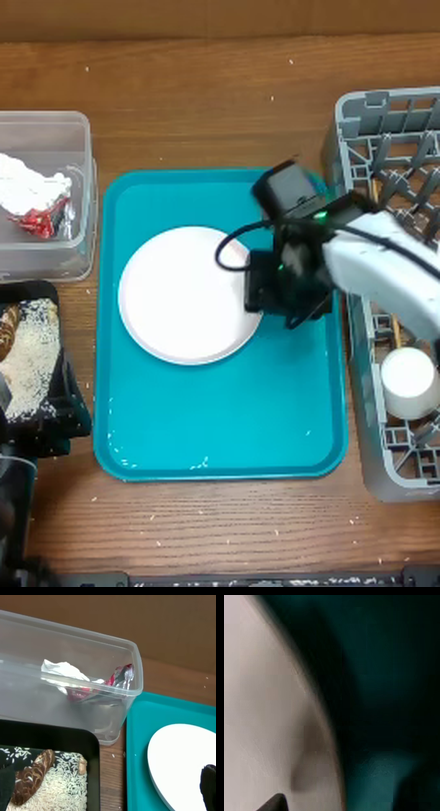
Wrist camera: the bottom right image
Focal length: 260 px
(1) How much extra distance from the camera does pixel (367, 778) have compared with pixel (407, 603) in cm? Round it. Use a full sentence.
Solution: The range offset of pixel (367, 778) beyond pixel (407, 603) is 2 centimetres.
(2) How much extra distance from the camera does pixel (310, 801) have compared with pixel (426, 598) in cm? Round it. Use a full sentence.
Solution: The range offset of pixel (310, 801) beyond pixel (426, 598) is 3 centimetres.
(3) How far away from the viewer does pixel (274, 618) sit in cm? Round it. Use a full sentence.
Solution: Measured from the camera, pixel (274, 618) is 9 centimetres away.
